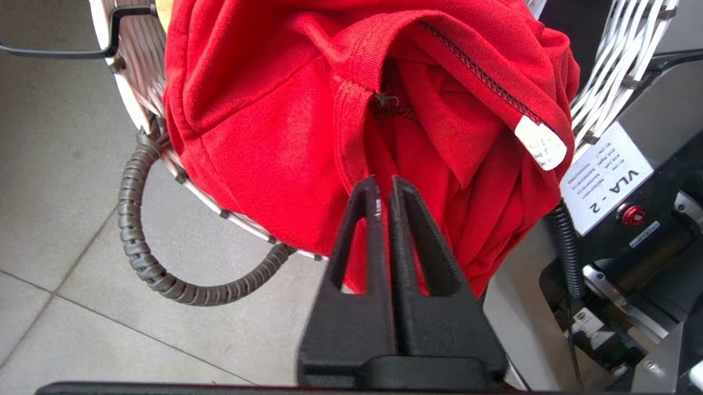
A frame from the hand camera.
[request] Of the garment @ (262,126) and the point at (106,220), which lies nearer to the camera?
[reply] garment @ (262,126)
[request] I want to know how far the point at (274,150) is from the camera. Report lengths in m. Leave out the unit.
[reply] 0.168
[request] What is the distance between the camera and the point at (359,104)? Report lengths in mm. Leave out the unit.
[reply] 132
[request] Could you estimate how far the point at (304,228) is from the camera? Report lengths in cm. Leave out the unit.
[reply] 18.3
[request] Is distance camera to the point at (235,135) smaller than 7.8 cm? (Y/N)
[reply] N
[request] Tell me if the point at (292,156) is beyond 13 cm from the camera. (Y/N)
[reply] Y
